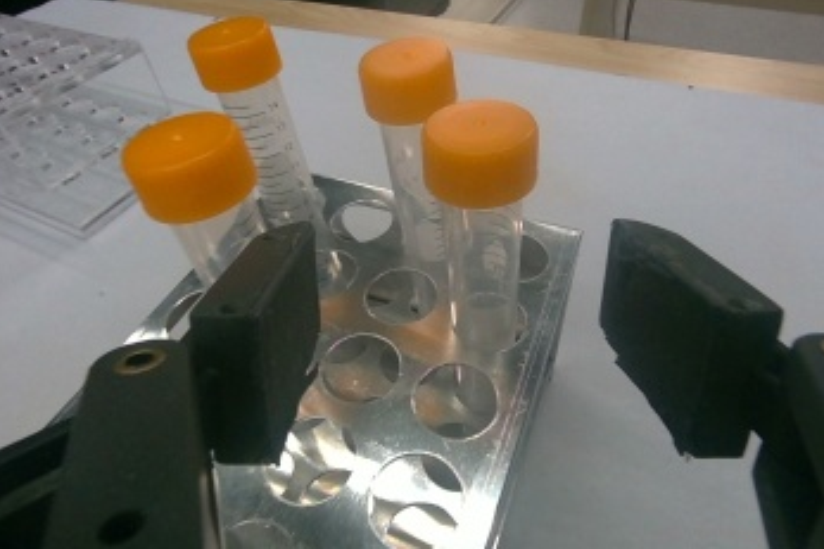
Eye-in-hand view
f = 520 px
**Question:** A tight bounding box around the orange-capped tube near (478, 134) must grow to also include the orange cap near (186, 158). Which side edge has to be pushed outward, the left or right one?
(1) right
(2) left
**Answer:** (2) left

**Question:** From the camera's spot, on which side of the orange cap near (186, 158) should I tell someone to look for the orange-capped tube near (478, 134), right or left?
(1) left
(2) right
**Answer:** (2) right

